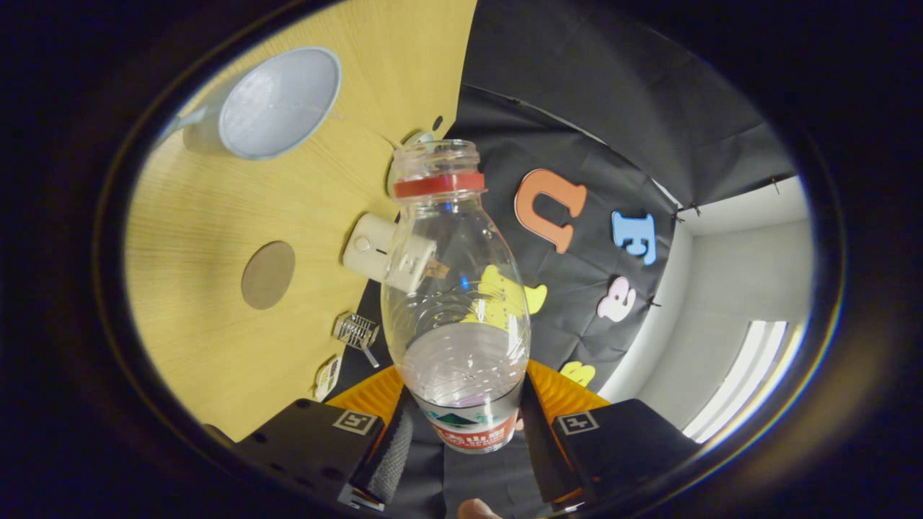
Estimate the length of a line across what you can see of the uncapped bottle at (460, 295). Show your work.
Real size: about 5.7 cm
Opposite edges: (382, 314), (521, 282)
Size in the image = sqrt((521 - 382)^2 + (314 - 282)^2) = 143 px
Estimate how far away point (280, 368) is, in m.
0.327
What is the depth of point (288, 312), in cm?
33.9
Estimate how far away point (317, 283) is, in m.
0.425
